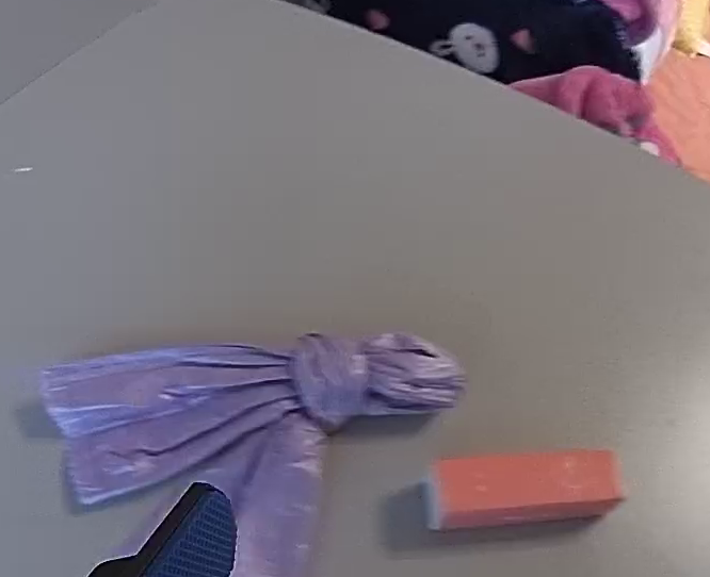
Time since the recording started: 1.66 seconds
- Give the depth of the surface at column 196, row 470 relative to the camera. I need it in centimetres. Format: JSON
- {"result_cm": 20.9}
- Checking: how far is the knotted purple plastic bag at column 249, row 422 from the grey tabletop at column 399, row 241 in centimetres? Format: JSON
- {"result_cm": 11.6}
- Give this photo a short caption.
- Gripper above items on a tabletop
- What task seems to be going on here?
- The gripper seems to be reaching for or handling one of the things on the table.
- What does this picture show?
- A knotted piece of shiny purple material and an orange block lie on a grey surface, with a dark blue and black gripper tip at the bottom and colourful soft items at the top right.
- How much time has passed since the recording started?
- 1.66 seconds have passed since the recording started.
